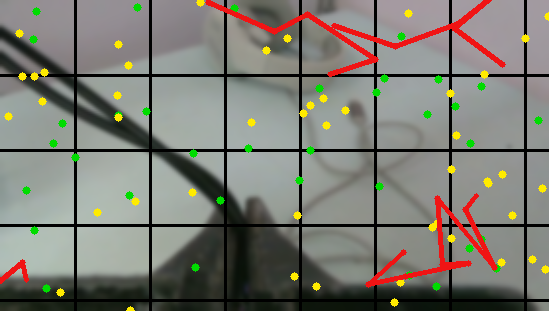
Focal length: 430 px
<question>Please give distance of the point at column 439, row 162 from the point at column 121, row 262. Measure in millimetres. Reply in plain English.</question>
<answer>As the crow flies, the point at column 439, row 162 to the point at column 121, row 262 is 365 mm.</answer>
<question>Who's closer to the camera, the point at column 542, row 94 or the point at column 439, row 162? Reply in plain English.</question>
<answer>Looking at the point at column 542, row 94 and the point at column 439, row 162, what sits nearer the lens is the point at column 439, row 162.</answer>
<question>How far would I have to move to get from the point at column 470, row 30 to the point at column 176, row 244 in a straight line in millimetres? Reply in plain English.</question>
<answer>The direct distance between the point at column 470, row 30 and the point at column 176, row 244 works out to 560 mm.</answer>
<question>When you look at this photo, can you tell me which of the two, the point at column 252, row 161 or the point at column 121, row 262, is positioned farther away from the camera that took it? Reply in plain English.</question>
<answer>In terms of distance to the camera, between the point at column 252, row 161 and the point at column 121, row 262 the larger belongs to the point at column 252, row 161.</answer>
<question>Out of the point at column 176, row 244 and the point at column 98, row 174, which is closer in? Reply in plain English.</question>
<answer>Comparing how far the point at column 176, row 244 and the point at column 98, row 174 are from the camera, the nearer is the point at column 176, row 244.</answer>
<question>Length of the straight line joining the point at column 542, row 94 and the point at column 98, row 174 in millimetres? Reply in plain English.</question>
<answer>The point at column 542, row 94 and the point at column 98, row 174 sit about 604 mm from each other.</answer>
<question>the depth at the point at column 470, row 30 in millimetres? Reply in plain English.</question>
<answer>Looking through the camera, the point at column 470, row 30 is about 678 mm away.</answer>
